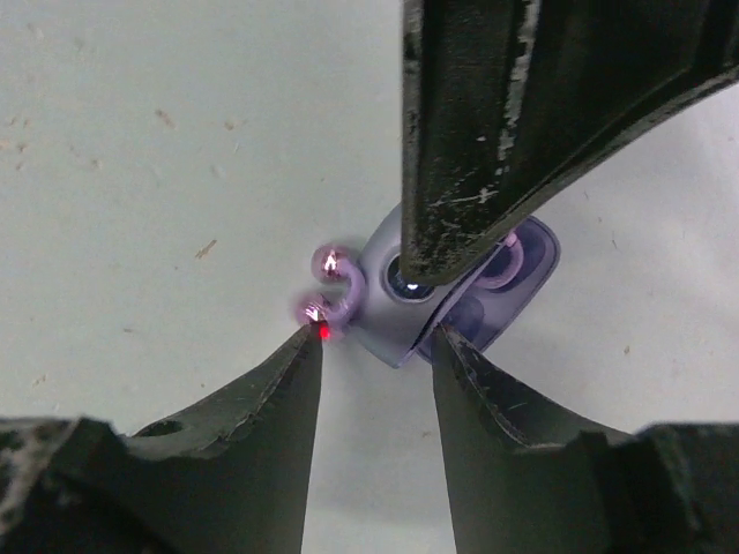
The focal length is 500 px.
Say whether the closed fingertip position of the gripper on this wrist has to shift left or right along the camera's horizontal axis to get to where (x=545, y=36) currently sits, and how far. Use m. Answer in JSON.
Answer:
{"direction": "right", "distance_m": 0.033}

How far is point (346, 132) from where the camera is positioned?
16.3cm

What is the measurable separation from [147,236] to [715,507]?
137 millimetres

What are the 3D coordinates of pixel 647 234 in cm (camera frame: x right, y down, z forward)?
(14.2, -2.2, 25.0)

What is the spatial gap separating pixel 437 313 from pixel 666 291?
0.584 feet

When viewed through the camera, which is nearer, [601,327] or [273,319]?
[273,319]

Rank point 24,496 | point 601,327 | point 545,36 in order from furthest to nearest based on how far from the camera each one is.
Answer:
1. point 601,327
2. point 545,36
3. point 24,496

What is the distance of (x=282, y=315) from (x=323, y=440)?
0.046 meters

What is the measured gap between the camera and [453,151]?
116 millimetres

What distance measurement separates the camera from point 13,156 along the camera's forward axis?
0.121 metres

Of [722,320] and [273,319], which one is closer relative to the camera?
[273,319]

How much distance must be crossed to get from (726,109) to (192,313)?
307 mm

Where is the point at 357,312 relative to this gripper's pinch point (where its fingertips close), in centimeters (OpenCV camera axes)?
(-0.6, -0.7, 0.8)

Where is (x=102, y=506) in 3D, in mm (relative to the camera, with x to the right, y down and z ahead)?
(-20, 17, 37)

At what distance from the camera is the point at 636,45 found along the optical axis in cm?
9.9

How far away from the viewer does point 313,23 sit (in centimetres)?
15.4

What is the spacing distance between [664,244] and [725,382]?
11.7 centimetres

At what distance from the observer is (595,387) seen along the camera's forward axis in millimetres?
239

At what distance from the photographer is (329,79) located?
158mm

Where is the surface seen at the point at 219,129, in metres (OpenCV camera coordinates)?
(-0.043, -0.042, 0.143)

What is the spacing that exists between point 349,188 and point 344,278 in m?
0.030

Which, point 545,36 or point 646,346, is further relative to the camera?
point 646,346

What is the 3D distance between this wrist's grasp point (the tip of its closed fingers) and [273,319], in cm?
3.3

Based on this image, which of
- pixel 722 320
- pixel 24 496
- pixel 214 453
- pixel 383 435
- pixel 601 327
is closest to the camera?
pixel 24 496

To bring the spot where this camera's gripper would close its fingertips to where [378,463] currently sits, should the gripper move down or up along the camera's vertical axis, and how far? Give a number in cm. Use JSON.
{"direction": "down", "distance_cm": 5.0}

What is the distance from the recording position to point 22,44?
120mm

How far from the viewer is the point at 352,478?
0.575 ft
